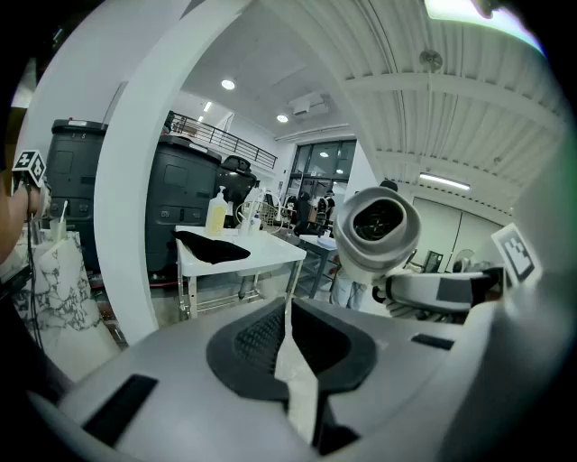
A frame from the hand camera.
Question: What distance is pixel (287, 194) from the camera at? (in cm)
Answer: Depth: 716.6 centimetres.

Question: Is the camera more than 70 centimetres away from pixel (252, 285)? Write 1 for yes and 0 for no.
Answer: 1

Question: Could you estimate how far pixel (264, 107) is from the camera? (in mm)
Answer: I'd say 4725 millimetres.

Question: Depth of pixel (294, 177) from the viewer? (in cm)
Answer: Roughly 691.9 centimetres from the viewpoint.

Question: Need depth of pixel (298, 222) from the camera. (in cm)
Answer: About 242.2 centimetres from the camera.

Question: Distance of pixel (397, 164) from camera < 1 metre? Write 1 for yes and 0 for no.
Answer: 0

